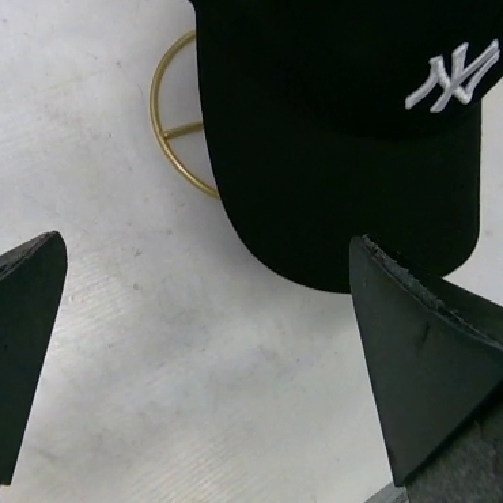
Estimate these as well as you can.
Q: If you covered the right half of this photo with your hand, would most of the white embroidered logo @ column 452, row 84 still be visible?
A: No.
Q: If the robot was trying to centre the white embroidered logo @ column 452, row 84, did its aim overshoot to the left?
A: Yes.
